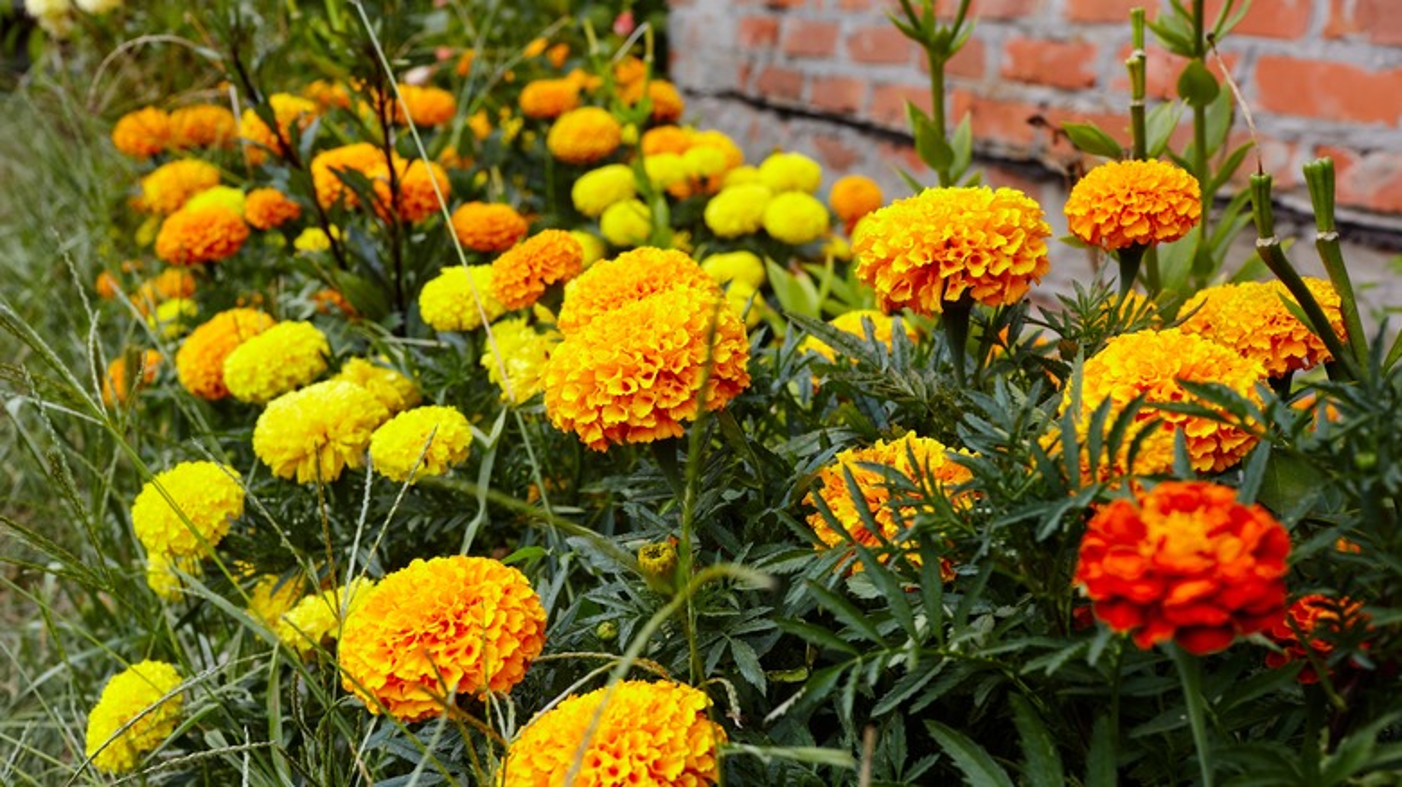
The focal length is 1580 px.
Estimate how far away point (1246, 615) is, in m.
0.812
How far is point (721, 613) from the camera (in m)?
1.073
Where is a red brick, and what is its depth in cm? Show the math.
Location: (1050, 63)
Opposite edges: (1003, 60), (1093, 67)
Size in pixels = sqrt((1093 - 1003)^2 + (67 - 60)^2) = 90 px
True size: about 12.5 cm
Depth = focal length * true size / size in pixels = 1580 * 12.5 / 90 = 219.4 cm
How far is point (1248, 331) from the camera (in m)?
1.113
